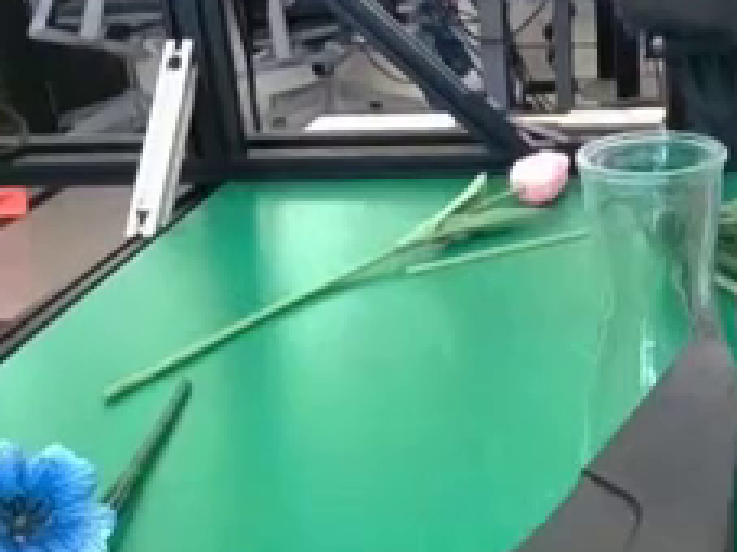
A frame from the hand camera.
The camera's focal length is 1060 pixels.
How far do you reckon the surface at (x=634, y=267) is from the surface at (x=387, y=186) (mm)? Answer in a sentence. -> A straight line from the surface at (x=634, y=267) to the surface at (x=387, y=186) would be 478 millimetres long.
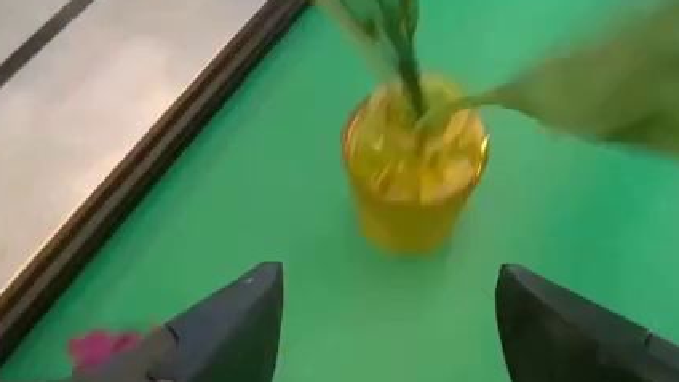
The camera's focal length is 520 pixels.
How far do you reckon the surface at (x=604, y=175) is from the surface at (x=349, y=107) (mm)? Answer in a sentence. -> A straight line from the surface at (x=604, y=175) to the surface at (x=349, y=107) would be 170 millimetres long.
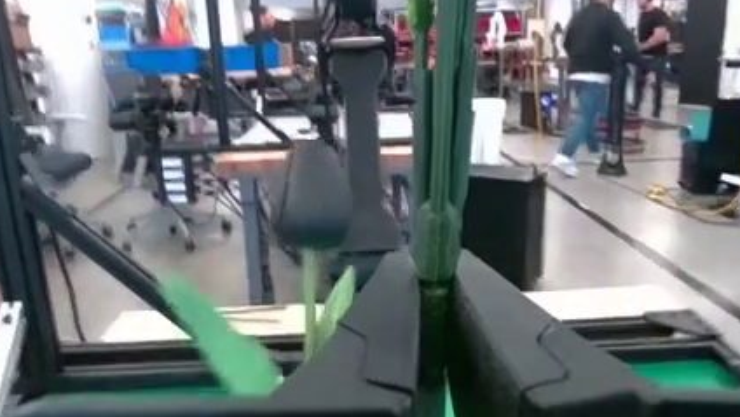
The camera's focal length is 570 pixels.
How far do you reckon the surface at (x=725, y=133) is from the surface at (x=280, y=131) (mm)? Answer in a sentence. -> A straight line from the surface at (x=725, y=133) to the surface at (x=280, y=131) would be 3075 millimetres long.
